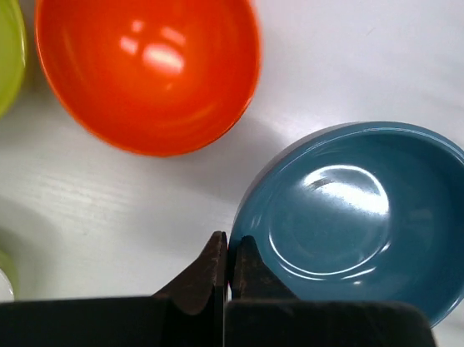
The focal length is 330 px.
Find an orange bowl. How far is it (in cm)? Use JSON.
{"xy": [157, 76], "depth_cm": 20.8}
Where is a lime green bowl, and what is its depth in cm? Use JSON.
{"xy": [3, 43], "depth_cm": 19.3}
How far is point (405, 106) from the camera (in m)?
0.27
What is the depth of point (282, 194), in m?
0.16
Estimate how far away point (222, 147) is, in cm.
24.3
